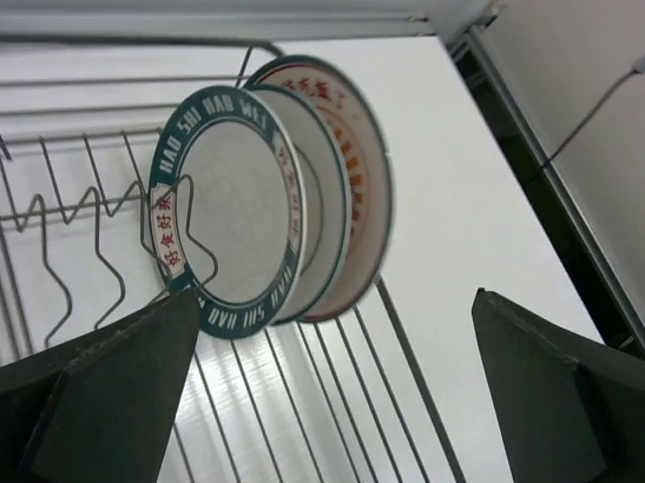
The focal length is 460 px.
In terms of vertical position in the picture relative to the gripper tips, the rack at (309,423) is further down.
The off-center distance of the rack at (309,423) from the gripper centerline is 3.2 cm to the left.
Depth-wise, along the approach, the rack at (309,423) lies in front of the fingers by 5.9 cm.
